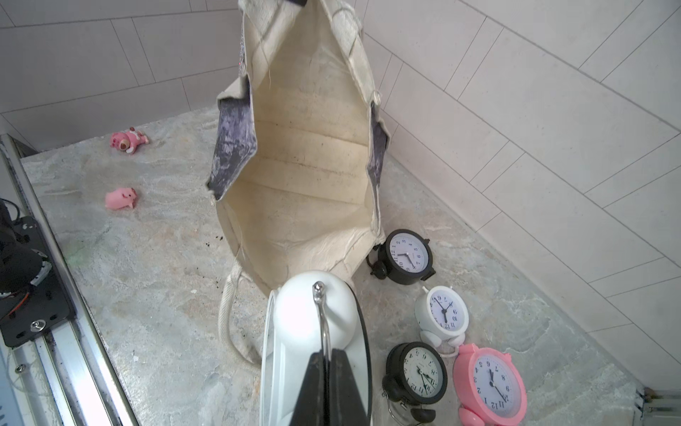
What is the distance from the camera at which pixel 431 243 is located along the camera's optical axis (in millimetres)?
568

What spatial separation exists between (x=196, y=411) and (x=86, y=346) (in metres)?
0.189

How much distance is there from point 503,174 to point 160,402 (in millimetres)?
726

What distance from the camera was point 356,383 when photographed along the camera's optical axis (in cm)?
7.7

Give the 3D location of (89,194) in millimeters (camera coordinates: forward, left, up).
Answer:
(469, 476, 55)

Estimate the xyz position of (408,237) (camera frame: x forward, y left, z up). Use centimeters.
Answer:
(52.5, -17.0, -2.8)

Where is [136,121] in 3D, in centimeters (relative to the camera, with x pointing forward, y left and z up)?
(62.8, 51.4, 25.2)

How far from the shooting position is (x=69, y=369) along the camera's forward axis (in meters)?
0.332

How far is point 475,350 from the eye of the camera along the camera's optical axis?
421 mm

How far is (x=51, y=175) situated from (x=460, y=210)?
914mm

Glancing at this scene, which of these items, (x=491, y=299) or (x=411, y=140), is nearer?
(x=491, y=299)

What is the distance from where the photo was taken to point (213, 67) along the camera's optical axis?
0.681 meters

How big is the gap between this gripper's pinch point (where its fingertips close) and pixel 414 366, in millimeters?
361

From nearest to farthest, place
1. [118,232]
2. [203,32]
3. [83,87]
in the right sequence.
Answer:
[118,232]
[83,87]
[203,32]

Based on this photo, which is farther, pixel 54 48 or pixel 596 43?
pixel 54 48

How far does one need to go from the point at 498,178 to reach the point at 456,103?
0.182m

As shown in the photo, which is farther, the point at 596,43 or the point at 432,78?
the point at 432,78

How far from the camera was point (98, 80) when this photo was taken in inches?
20.88

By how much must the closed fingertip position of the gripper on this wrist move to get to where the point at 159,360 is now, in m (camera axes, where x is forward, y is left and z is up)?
(0.262, 0.259, -0.140)

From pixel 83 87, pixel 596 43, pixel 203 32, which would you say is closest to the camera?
pixel 596 43

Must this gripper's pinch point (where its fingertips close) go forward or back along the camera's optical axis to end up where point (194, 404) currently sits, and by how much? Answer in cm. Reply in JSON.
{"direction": "forward", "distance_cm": 24.4}

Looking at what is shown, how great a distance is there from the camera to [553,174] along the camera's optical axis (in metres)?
0.462

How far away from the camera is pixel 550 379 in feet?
1.504

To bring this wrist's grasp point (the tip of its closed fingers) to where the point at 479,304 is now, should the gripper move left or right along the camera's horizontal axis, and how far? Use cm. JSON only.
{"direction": "right", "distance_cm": 31.8}

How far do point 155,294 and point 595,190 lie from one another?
0.793 meters

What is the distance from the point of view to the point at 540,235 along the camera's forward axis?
525 millimetres

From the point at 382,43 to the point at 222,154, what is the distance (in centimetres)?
53.8
